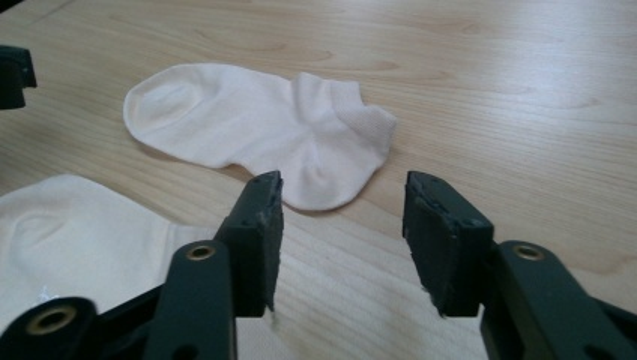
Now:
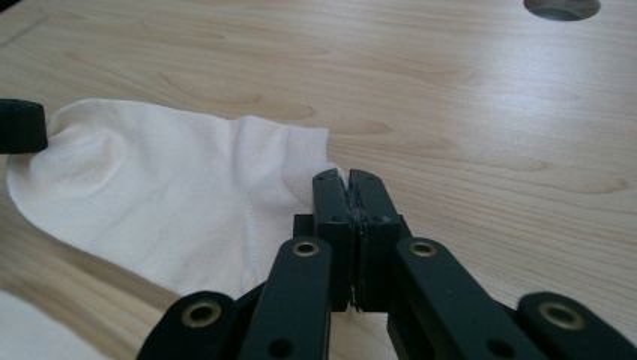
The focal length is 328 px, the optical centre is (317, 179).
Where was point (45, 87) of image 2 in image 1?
[94, 42]
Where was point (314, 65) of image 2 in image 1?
[332, 21]
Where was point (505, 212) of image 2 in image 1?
[494, 123]
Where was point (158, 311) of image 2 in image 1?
[200, 195]
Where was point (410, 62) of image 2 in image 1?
[417, 17]
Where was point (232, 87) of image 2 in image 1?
[259, 38]
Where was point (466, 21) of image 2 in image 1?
out of view
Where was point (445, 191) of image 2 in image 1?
[443, 109]
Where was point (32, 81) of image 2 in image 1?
[82, 38]
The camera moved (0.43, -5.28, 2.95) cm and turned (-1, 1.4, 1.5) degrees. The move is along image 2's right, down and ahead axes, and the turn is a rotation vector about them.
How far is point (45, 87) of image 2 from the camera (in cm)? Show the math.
Same point in image 1: (94, 42)
Lens distortion: small
Corrected for the turn = (94, 42) rotated by (1, -1.4, -1.5) degrees = (77, 39)
Disparity in y = 39 - 87 = -48 px
Pixels from centre = 39 - 179 = -140 px
Depth = (focal length * move down - pixels from centre * move ahead) / disparity = (328 * (-5.28) - (-140) * 2.95) / (-48) = (-1731.84 - (-413)) / (-48) = -1318.84 / (-48) = 27.5 cm
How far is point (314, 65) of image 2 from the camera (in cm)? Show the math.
Same point in image 1: (332, 21)
Lens distortion: small
Corrected for the turn = (332, 21) rotated by (1, -1.4, -1.5) degrees = (320, 14)
Disparity in y = 14 - 65 = -51 px
Pixels from centre = 14 - 179 = -165 px
Depth = (focal length * move down - pixels from centre * move ahead) / disparity = (328 * (-5.28) - (-165) * 2.95) / (-51) = (-1731.84 - (-486.75)) / (-51) = -1245.09 / (-51) = 24.4 cm
